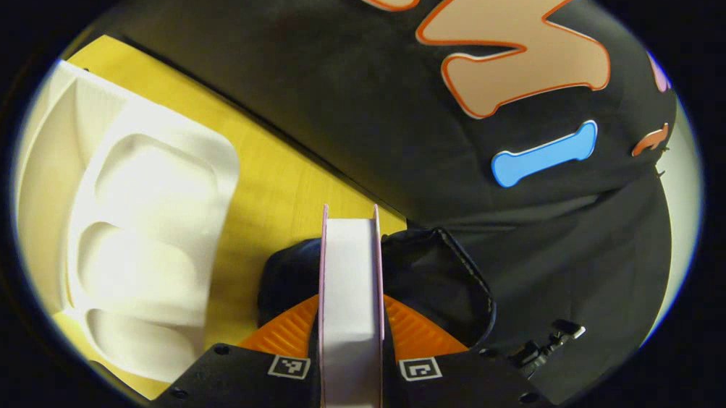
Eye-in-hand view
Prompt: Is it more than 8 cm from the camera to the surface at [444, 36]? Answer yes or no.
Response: Yes

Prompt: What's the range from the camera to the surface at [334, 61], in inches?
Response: Approx. 8.5 in

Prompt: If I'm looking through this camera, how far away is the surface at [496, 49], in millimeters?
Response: Approx. 166 mm

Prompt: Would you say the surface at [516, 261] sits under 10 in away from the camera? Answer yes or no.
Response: No

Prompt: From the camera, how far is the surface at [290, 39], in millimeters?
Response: Approx. 181 mm

